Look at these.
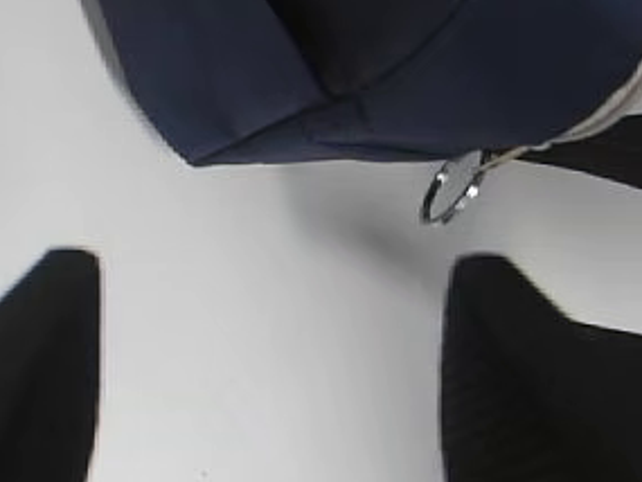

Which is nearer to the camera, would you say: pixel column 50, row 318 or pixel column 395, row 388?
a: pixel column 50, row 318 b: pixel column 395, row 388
a: pixel column 50, row 318

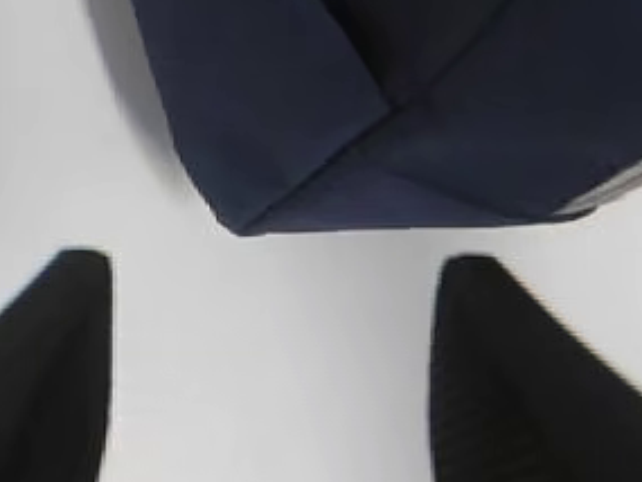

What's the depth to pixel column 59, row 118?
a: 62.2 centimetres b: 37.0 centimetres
b: 37.0 centimetres

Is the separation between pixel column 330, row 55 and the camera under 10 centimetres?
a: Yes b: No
b: No

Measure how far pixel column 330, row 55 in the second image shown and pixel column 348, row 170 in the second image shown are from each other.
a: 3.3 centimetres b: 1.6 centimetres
a: 3.3 centimetres

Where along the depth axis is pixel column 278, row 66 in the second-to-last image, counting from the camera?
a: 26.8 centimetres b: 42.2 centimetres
a: 26.8 centimetres

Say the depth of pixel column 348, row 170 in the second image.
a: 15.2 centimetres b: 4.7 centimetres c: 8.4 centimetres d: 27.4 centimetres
d: 27.4 centimetres

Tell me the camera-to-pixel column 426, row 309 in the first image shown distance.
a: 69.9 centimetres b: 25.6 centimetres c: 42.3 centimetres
c: 42.3 centimetres

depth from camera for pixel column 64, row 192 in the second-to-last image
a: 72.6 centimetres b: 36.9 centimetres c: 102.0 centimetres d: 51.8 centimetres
b: 36.9 centimetres

